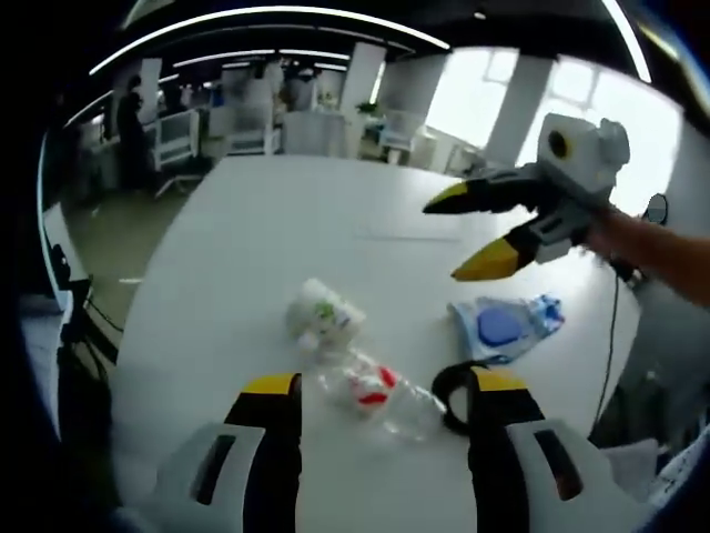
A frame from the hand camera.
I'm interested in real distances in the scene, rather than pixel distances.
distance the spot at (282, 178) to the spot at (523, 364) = 31 inches
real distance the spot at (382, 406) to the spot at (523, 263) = 7 inches
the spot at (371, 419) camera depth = 9 inches
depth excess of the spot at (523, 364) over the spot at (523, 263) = 7 inches
